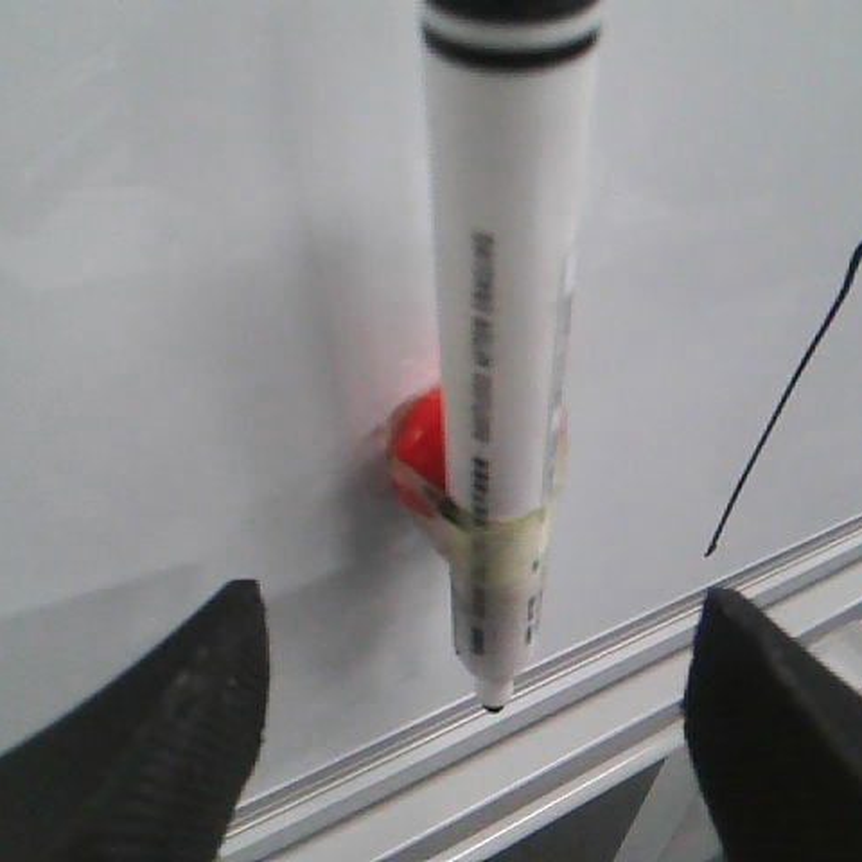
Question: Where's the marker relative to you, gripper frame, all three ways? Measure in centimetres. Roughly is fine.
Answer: 0 centimeters right, 7 centimeters up, 2 centimeters back

